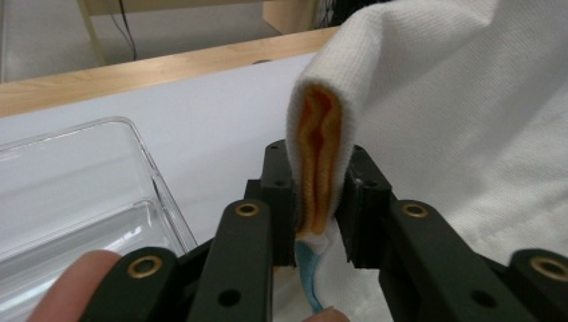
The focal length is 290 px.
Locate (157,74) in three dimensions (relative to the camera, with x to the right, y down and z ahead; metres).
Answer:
(-0.160, -0.110, 0.368)

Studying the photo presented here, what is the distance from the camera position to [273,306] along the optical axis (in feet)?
0.574

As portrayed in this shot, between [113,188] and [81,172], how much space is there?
33 mm

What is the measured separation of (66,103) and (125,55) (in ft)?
4.691

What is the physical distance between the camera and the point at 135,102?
29.6 centimetres

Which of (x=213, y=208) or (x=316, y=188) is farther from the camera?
(x=213, y=208)

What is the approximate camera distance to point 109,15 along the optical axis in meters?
1.275

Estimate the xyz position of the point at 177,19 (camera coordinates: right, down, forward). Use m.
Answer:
(-0.758, -1.010, 2.063)

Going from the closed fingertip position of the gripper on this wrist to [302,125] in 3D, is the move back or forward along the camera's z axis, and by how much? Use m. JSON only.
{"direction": "back", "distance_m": 0.031}

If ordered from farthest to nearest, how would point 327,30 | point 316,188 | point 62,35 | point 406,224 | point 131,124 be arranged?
point 62,35 > point 327,30 > point 131,124 > point 316,188 > point 406,224

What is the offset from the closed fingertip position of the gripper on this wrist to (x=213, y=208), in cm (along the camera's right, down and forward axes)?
(-6.3, 3.4, 10.8)

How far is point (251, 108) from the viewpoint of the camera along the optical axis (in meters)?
0.308

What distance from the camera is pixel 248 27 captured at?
81.57 inches

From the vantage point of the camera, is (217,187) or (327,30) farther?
(327,30)

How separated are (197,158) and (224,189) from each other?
4.2 centimetres

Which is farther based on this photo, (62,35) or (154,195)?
(62,35)

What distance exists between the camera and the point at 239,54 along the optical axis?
426mm

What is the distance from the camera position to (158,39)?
1.839 m

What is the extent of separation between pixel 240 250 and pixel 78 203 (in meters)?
0.207

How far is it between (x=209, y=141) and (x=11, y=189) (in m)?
0.150

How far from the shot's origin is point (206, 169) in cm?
24.4

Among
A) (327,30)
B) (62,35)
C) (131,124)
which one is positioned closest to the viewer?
(131,124)

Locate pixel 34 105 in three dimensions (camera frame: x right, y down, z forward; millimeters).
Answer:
(-262, -59, 303)

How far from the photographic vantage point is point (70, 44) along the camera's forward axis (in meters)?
1.630

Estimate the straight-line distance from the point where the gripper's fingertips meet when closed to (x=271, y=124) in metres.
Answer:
0.186

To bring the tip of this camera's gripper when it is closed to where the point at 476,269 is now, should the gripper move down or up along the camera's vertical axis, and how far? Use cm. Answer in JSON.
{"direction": "down", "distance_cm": 1.9}

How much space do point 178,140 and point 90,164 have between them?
7.2 cm
